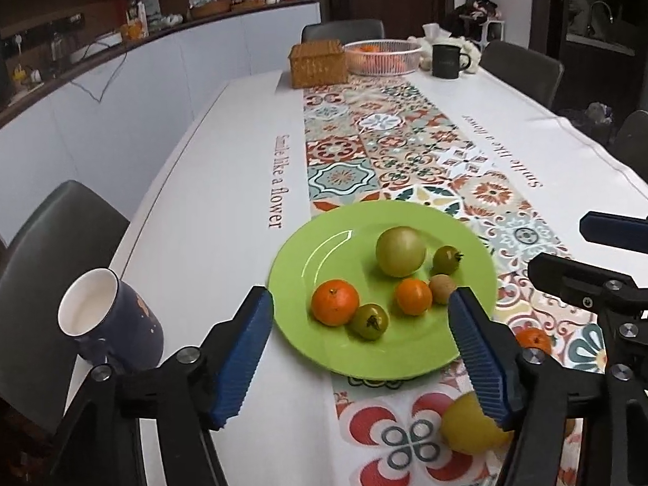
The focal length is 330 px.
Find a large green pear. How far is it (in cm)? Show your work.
Pixel: (400, 252)
Opposite edges: (375, 252), (426, 252)
Apparent span = 426 - 375 = 51 px
Actual span ~ 4.9 cm
Depth = focal length * actual span / apparent span = 330 * 4.9 / 51 = 31.7 cm
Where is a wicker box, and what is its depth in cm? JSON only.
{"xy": [318, 63], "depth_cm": 82.1}
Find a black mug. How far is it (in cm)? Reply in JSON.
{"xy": [446, 60], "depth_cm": 84.5}
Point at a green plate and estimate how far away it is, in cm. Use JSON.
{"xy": [312, 252], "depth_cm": 34.0}
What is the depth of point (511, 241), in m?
0.35
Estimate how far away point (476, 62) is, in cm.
96.7
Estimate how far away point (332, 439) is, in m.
0.20
